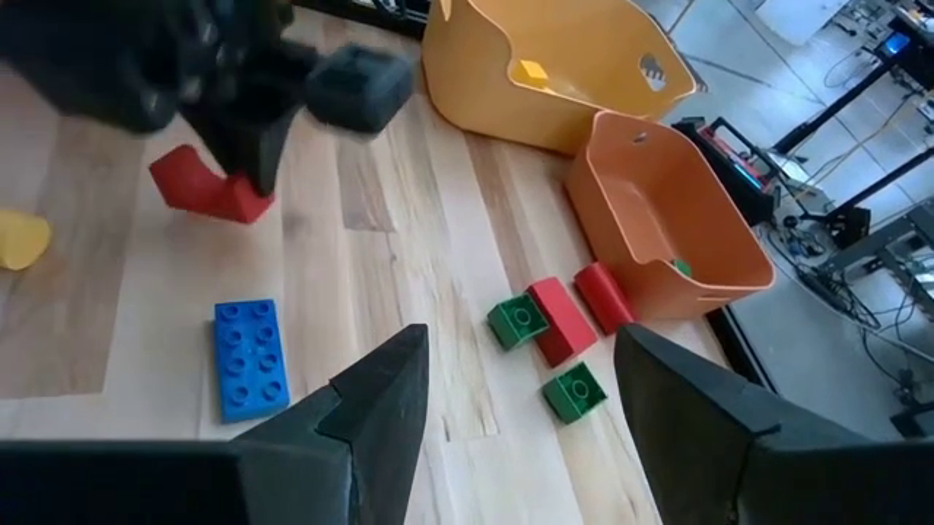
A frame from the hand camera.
Prompt: After spinning the image a half circle, would the yellow cylinder at pixel (24, 228) lie left or right of centre?
Response: right

Prompt: Someone told to hand over the left one of the green brick at pixel (572, 391) and the yellow cylinder at pixel (24, 228), as seen in this photo, gives the green brick at pixel (572, 391). Was that wrong?
Response: yes

Prompt: In pixel coordinates with the origin at the top-left and y increasing downward, which has the smaller y value: the green brick at pixel (572, 391) or the yellow cylinder at pixel (24, 228)?
Response: the yellow cylinder

Prompt: If this photo were printed on thin paper, held up to a light and viewed from the back, on which side would the blue block at pixel (248, 343) be: right or left?
Response: right

Prompt: Splitting the image down the middle, would the right piece hold less or more of the blue block at pixel (248, 343) than the left piece?
Response: less

